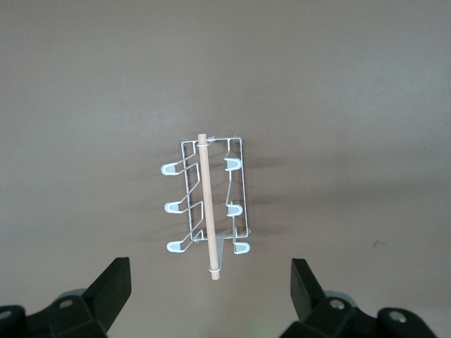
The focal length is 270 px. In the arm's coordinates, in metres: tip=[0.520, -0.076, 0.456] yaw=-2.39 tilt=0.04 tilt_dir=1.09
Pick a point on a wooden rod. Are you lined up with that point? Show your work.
Wooden rod: pixel (202, 136)
Spot straight below the gripper: (230, 179)
Gap right in the image ≈ -0.038 m
Gap up in the image ≈ 0.091 m
Image right, in the arm's axes = (cos(yaw), sin(yaw)) = (cos(-2.39), sin(-2.39)) = (-0.731, -0.683)
Image up, in the arm's axes = (-sin(yaw), cos(yaw)) = (0.683, -0.731)
Move = gap right × image right + gap up × image up = -0.038 × (-0.731, -0.683) + 0.091 × (0.683, -0.731) = (0.090, -0.041) m
Goal = tip + move = (0.520, -0.076) + (0.090, -0.041) = (0.610, -0.117) m
Length of the move = √(0.090² + (-0.041)²) = 0.099 m
Lined up (within 0.02 m)? 0.099 ≥ 0.02, so no
